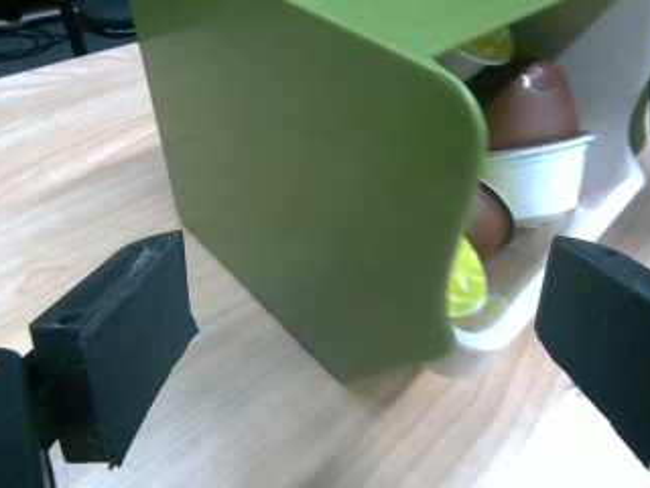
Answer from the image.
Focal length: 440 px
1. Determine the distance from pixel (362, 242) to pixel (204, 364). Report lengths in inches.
approx. 3.7 in
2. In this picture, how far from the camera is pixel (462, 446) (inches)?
approx. 6.3 in
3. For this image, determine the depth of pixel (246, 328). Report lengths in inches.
approx. 7.3 in
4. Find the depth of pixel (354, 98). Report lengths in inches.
approx. 3.8 in
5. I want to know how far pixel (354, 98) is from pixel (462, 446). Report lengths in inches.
approx. 5.2 in
